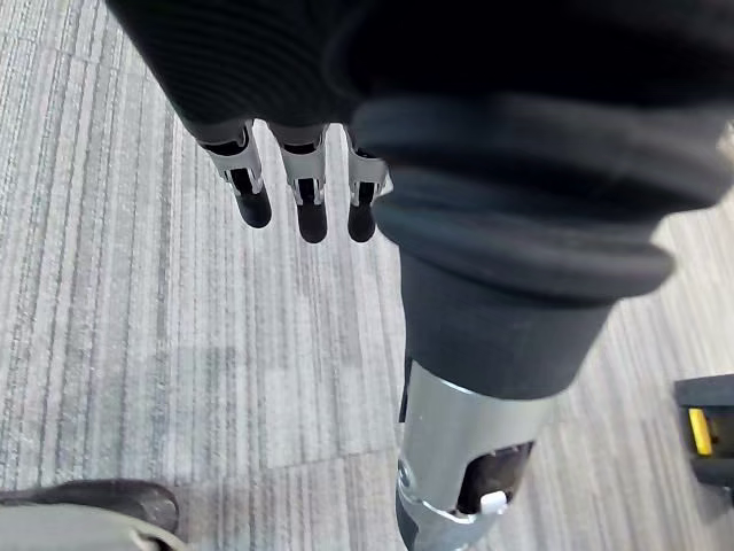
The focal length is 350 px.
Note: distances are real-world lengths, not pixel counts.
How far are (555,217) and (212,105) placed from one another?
0.244 ft

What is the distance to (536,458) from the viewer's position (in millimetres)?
602

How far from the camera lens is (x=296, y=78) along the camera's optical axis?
0.064 m

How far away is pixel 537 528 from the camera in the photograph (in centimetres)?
56.2

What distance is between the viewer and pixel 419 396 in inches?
2.89

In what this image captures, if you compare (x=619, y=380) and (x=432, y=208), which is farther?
(x=619, y=380)

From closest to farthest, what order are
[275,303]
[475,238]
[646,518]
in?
[475,238]
[275,303]
[646,518]

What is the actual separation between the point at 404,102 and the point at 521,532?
0.675 metres

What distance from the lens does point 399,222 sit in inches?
2.44

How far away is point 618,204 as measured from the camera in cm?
5.0

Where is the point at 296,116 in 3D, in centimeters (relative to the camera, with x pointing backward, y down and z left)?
(-7.7, -3.7, 1.8)

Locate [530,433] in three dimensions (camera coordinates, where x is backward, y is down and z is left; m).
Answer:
(-0.072, 0.030, -0.032)

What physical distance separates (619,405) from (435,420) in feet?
3.112

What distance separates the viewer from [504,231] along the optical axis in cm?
5.3

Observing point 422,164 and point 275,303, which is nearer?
point 422,164

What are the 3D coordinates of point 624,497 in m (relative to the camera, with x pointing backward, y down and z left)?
(-0.723, 0.441, -0.517)

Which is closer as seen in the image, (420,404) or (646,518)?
(420,404)

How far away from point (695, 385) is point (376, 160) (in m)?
1.319

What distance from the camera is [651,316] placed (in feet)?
3.437

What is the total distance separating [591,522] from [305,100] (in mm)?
845

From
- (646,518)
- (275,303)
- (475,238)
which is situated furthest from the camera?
(646,518)

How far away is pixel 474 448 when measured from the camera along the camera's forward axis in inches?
2.79

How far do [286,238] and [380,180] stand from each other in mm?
335
